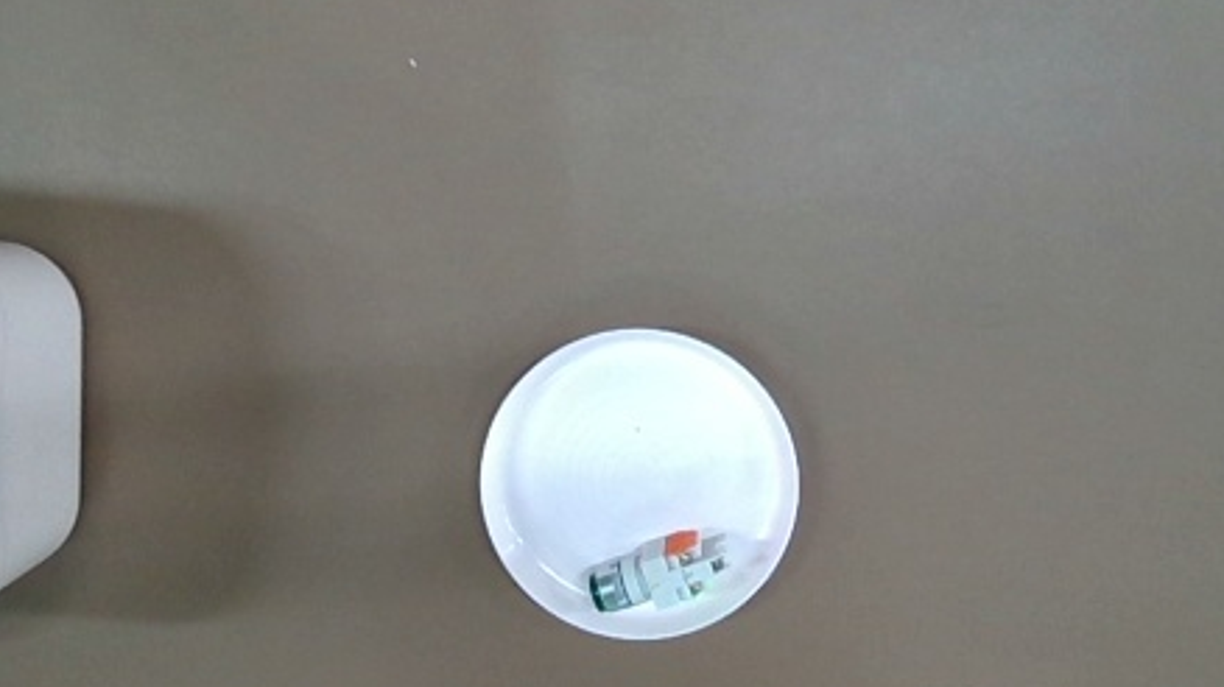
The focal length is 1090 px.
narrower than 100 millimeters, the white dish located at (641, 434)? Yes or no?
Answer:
no
